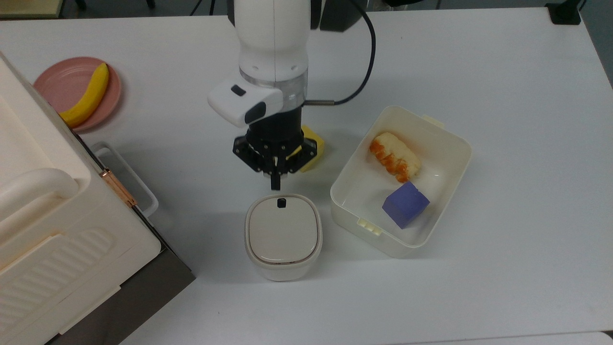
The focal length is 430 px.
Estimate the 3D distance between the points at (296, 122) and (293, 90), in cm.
6.3
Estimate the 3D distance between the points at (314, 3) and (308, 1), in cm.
6.3
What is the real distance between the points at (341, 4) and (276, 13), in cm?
11.9
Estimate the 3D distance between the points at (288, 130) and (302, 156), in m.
0.072
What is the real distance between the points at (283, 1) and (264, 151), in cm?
23.5
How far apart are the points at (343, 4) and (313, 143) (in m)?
0.201
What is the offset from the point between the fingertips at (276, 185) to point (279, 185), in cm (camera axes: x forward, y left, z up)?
-1.0, -0.7, 0.0
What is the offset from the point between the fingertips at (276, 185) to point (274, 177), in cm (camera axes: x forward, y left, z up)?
-2.9, 0.0, 1.4
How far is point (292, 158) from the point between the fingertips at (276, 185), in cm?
6.3
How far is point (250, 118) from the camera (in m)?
0.515
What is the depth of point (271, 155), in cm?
63.8
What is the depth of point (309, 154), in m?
0.633
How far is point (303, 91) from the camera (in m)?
0.545
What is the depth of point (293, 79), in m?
0.514
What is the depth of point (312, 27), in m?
0.568
